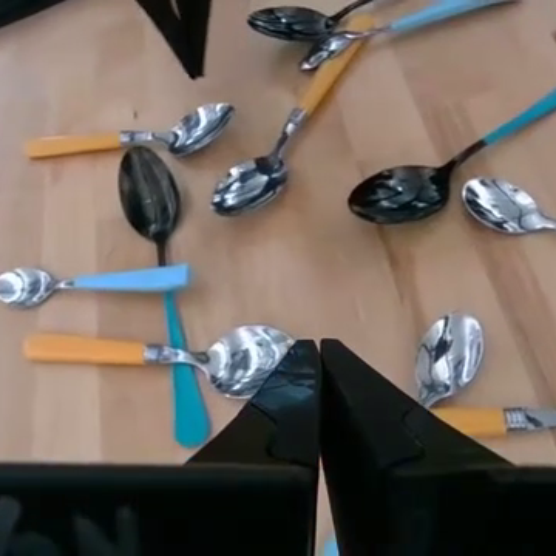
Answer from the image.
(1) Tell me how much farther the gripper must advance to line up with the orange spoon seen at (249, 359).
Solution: Approx. 0.137 m
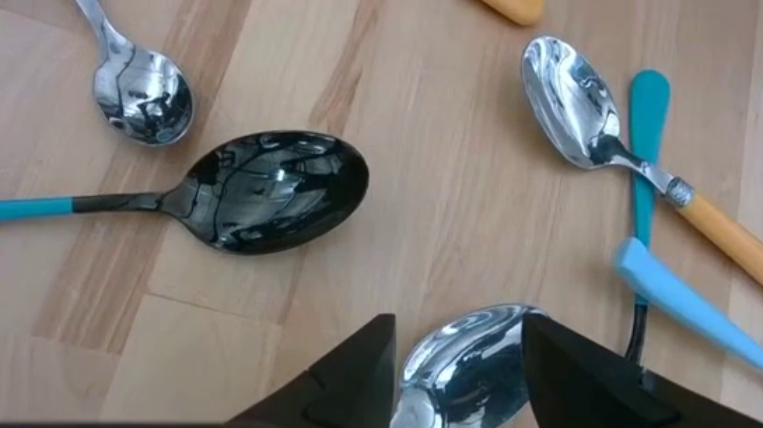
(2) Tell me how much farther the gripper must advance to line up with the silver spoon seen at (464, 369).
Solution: Approx. 0.035 m
